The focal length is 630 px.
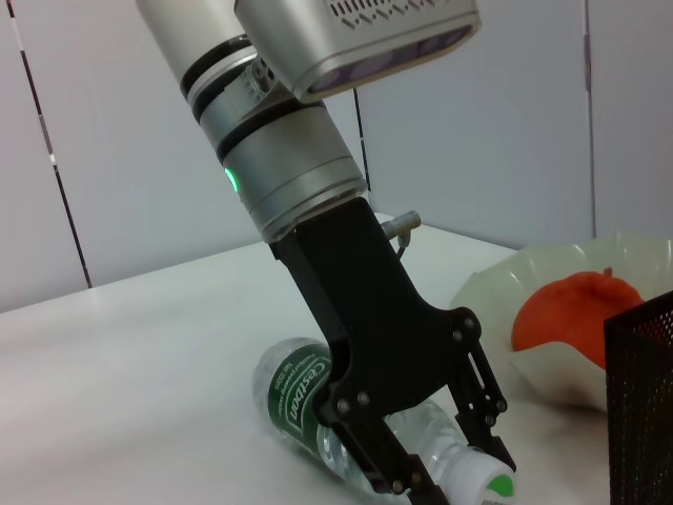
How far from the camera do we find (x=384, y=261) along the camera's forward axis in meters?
0.255

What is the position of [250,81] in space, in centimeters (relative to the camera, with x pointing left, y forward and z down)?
(3.6, 25.0, -6.8)

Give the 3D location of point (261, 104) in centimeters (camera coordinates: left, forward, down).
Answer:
(3.2, 25.1, -5.9)

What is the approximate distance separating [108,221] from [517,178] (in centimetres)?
49.7

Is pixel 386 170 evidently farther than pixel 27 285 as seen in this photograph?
Yes

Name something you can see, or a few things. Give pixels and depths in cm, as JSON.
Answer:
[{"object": "white cap", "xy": [492, 488], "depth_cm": 26.5}]

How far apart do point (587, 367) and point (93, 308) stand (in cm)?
55.2

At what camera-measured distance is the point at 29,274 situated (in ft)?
2.568

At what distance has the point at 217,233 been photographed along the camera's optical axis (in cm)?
86.1

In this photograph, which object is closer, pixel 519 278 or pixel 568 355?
pixel 568 355

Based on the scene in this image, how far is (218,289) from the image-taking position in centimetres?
70.9

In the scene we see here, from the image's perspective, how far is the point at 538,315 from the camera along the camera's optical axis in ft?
1.278

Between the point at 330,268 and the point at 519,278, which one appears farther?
the point at 519,278

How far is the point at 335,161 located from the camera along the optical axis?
259 mm

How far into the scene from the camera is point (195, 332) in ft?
1.967

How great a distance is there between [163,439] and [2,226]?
46.1 cm

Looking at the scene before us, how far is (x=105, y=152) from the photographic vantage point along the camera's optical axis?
783 millimetres

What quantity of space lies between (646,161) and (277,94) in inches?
15.04
